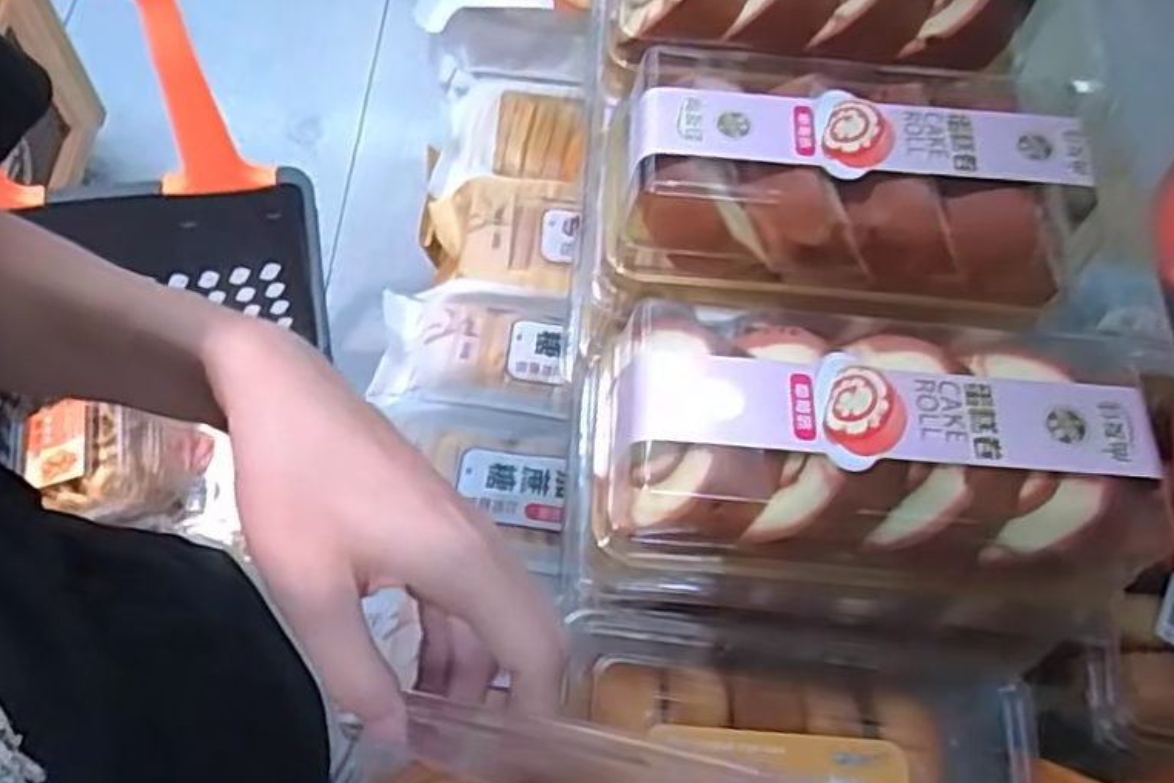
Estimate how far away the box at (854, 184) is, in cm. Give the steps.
Edge pixels: (628, 173), (1096, 202)
True size ≈ 20.1 cm
Apparent size = sqrt((1096 - 628)^2 + (202 - 173)^2) = 469 px
Focal length ≈ 890 px
Distance = focal length * true size / apparent size = 890 * 20.1 / 469 = 38.1 cm
